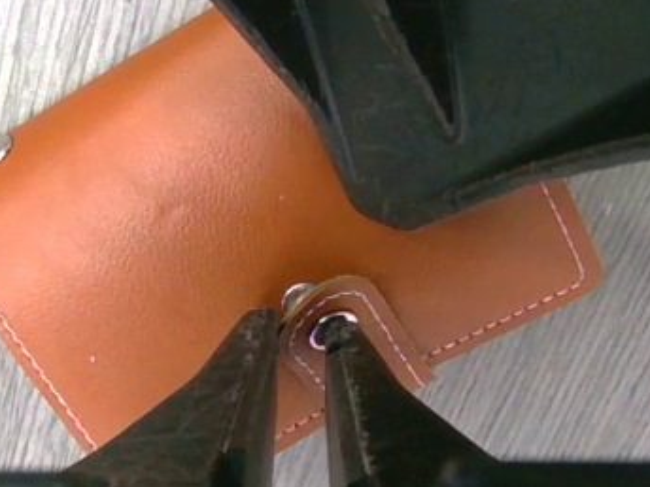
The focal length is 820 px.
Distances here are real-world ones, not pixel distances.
The direct distance between the spot at pixel (467, 78) and the spot at pixel (611, 119) works out to 0.019 metres.
The spot at pixel (33, 250) is farther from the camera than the spot at pixel (586, 129) by 0.054 metres.
The camera is separated from the spot at pixel (611, 119) by 0.084 metres.
The camera sees the spot at pixel (125, 148) at a depth of 0.140 metres.
In this image, the depth of the spot at pixel (467, 78) is roughly 0.096 metres.
Measured point to point, the spot at pixel (125, 148) and the spot at pixel (33, 250) are 0.024 metres apart.
The spot at pixel (16, 370) and the spot at pixel (25, 274) sit about 0.045 metres from each other.
